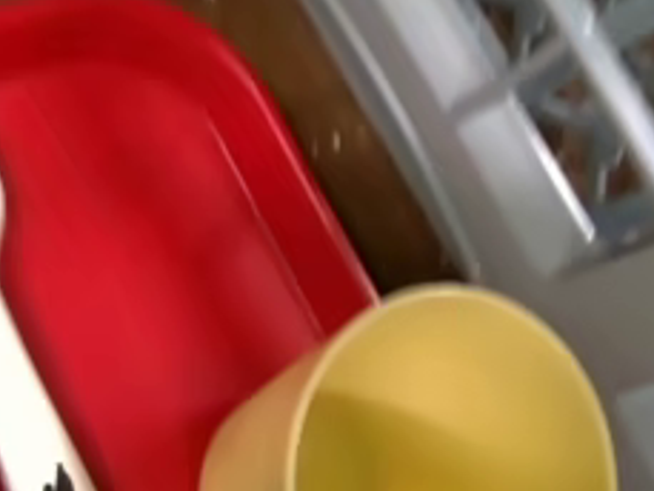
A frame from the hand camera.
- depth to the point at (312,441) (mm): 249
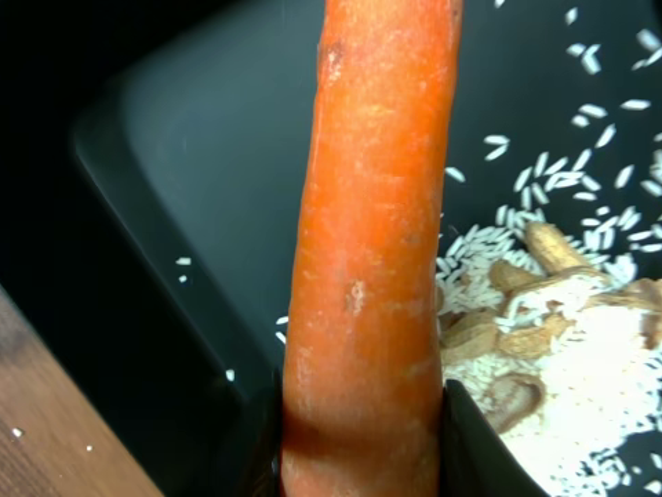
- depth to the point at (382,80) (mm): 79
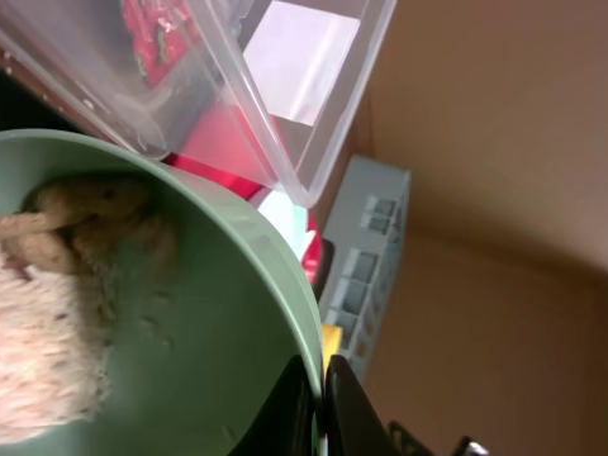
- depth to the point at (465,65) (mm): 553
